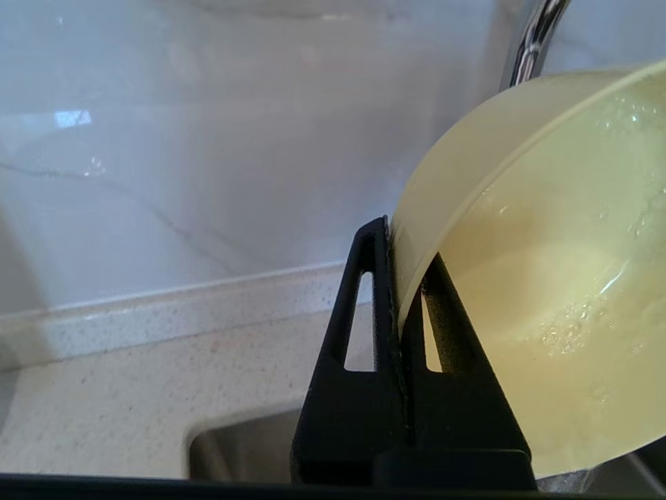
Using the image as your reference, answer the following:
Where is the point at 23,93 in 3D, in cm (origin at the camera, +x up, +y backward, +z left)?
(10.2, -29.6, 20.2)

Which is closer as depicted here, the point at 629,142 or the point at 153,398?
the point at 629,142

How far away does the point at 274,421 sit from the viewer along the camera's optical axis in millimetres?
333

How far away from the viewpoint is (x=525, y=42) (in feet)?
0.925

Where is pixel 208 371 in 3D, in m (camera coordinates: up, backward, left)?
(-0.098, -0.361, 0.100)

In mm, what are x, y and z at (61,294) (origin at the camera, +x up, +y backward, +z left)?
(-36, -364, 219)

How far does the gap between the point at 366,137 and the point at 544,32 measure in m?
0.149

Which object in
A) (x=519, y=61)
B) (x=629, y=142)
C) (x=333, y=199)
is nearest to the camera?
(x=629, y=142)

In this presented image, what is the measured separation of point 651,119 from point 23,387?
42.6 centimetres

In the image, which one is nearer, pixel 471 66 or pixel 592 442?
pixel 592 442

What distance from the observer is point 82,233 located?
13.70 inches

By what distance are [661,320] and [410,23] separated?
0.274 meters

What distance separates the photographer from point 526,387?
0.156 metres

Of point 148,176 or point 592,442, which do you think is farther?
point 148,176

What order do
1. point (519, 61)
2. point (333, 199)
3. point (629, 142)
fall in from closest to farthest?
point (629, 142), point (519, 61), point (333, 199)

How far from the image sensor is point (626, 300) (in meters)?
0.154

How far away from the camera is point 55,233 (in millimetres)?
343

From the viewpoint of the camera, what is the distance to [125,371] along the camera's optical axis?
36.1cm

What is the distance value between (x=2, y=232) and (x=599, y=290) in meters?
0.382

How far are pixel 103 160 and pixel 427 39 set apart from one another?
25.8 cm

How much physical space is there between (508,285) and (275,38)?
0.806 ft

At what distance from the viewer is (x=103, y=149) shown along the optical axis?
32.5cm

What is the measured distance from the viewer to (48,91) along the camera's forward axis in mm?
299
